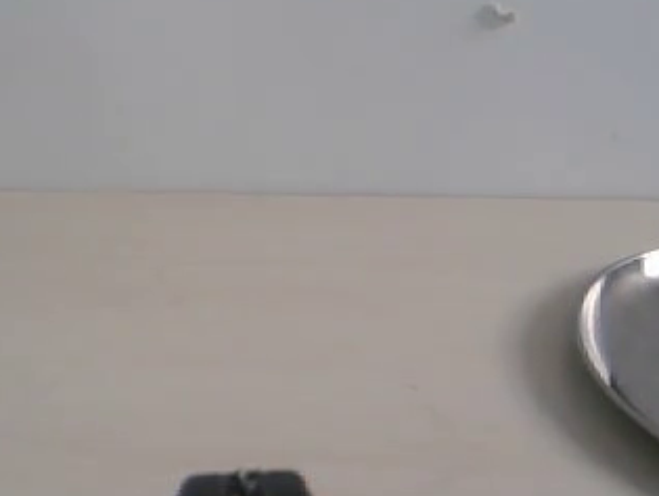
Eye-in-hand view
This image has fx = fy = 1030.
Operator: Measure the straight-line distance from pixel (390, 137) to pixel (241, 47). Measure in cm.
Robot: 11.6 cm.
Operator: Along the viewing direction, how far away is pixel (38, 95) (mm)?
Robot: 653 mm.
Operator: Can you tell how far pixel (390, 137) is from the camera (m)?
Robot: 0.687 m.
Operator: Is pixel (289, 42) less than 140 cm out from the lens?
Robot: Yes.
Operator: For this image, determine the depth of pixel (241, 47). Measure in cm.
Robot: 64.7 cm.
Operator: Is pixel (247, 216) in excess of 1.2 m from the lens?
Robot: No.
